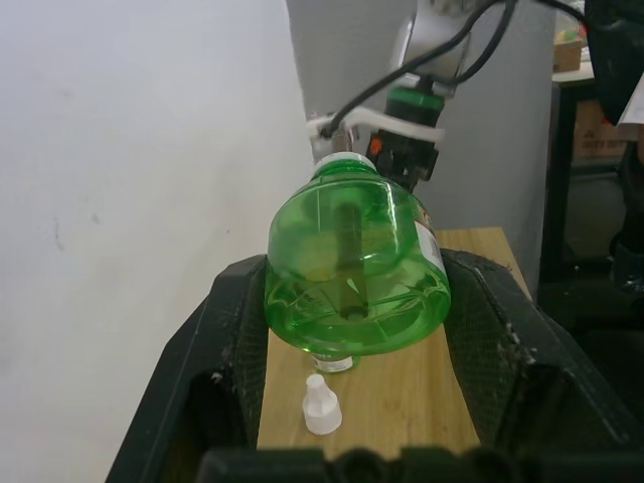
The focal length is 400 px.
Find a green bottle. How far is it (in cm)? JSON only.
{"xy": [356, 281], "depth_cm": 8.2}
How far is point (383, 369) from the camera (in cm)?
34.5
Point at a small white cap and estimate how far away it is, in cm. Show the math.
Pixel: (323, 415)
Edges: (303, 409), (337, 400)
Size in the image = √((337 − 303)² + (409 − 400)²) = 35 px
Physical size ≈ 2.6 cm
Depth = focal length × physical size ÷ size in the image = 400 × 2.6 ÷ 35 = 29.7 cm
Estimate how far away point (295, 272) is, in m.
0.086
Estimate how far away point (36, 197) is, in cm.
22.4
